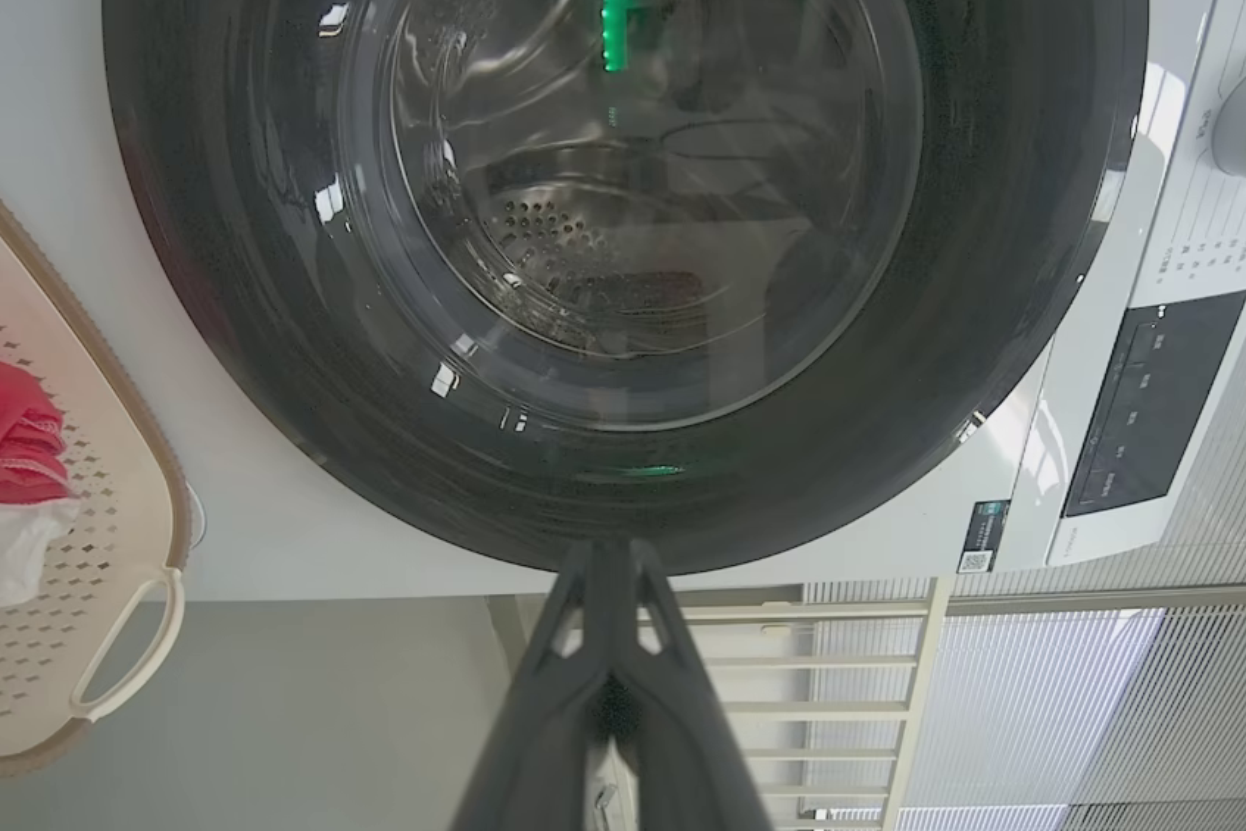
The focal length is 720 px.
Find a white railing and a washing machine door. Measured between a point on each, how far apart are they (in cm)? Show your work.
White railing: at (839, 711), depth ≈ 143.5 cm
Washing machine door: at (256, 296), depth ≈ 37.0 cm
Offset in the image plane ≈ 88.9 cm
Depth offset = 143.5 - 37.0 = 106.5 cm
Distance = √(offset in the image plane² + depth offset²) = √(88.9² + 106.5²) = 138.7 cm
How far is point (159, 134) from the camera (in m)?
0.33
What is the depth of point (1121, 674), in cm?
139.8
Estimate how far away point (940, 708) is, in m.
1.49
